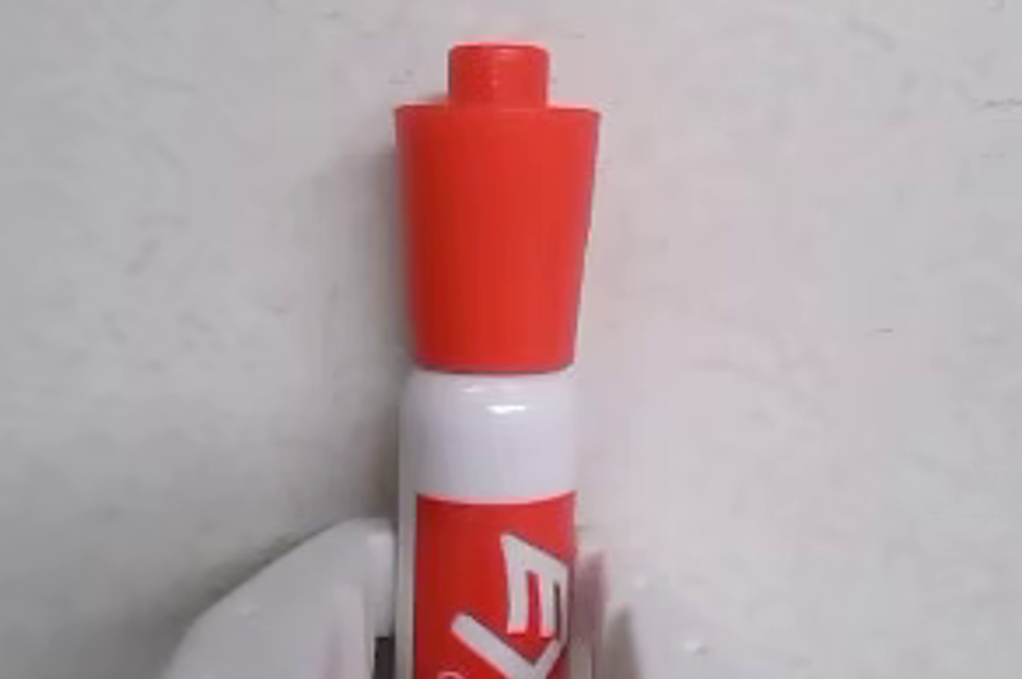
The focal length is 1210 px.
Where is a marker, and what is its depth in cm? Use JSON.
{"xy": [495, 166], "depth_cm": 10.9}
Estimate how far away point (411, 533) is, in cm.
12.1
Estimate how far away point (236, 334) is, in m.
0.126
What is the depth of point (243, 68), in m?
0.120
